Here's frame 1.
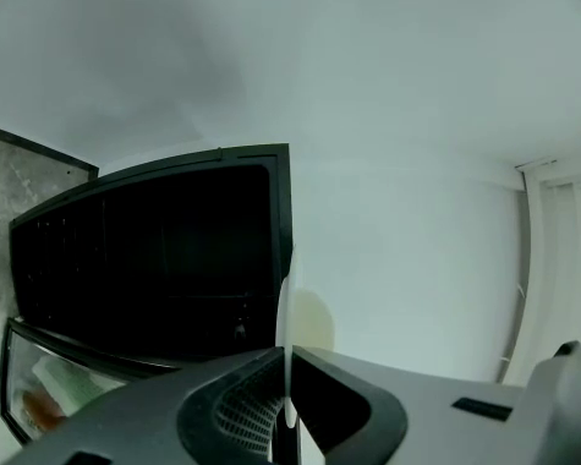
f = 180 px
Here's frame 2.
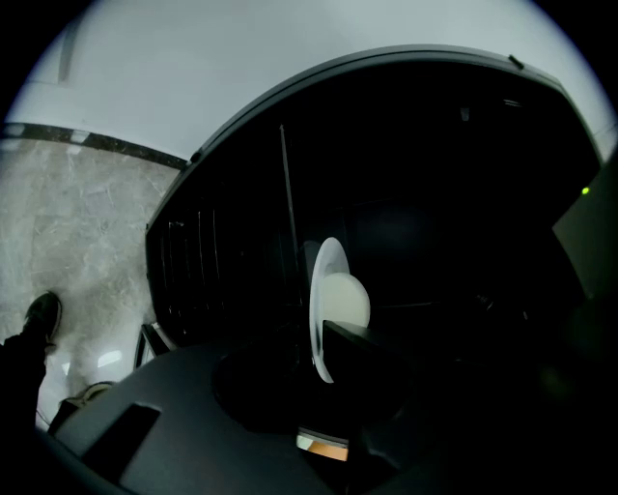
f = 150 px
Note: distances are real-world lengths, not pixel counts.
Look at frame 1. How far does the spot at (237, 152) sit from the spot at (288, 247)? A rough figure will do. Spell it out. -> one hundred seventy-two millimetres
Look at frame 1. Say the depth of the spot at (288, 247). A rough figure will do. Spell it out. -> two hundred seventy-four millimetres
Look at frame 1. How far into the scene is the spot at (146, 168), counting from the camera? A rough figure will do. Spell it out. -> two hundred seventy-four millimetres
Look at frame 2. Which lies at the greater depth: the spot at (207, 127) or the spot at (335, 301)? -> the spot at (207, 127)
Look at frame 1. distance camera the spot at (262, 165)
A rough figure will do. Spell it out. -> two hundred eighty-four millimetres
